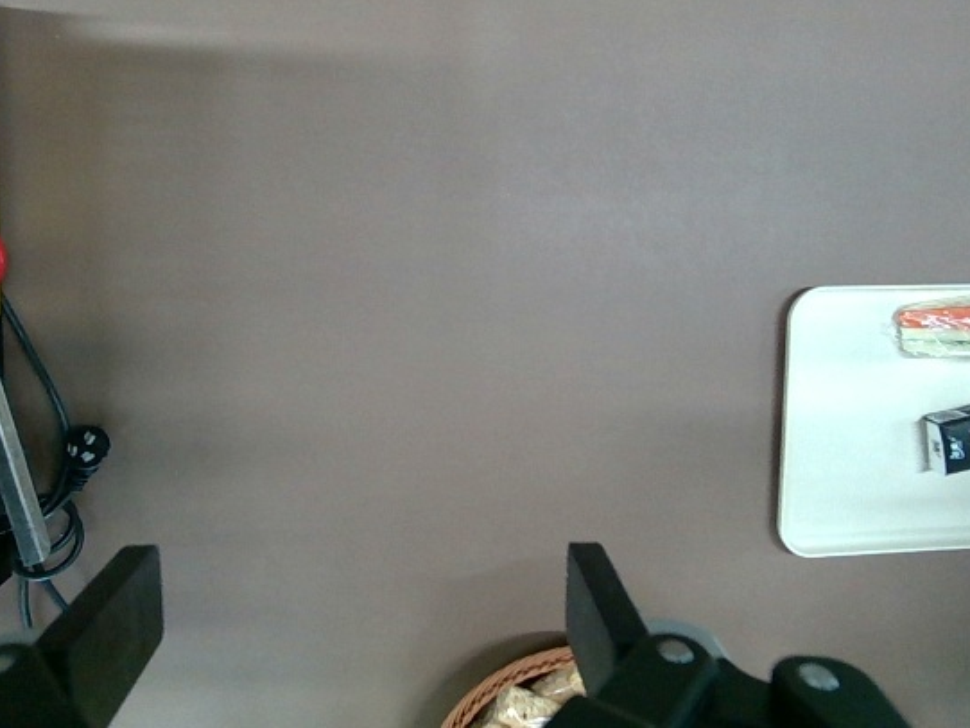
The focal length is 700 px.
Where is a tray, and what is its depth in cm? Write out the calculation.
Pixel: (861, 494)
Edge pixels: (896, 287), (896, 551)
Size in the image = 551 - 287 = 264 px
Actual size ≈ 26.1 cm
Depth = focal length · actual size / size in the image = 700 · 26.1 / 264 = 69.2 cm
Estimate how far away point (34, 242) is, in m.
0.55
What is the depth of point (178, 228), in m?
0.57
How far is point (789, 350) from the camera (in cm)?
63.9
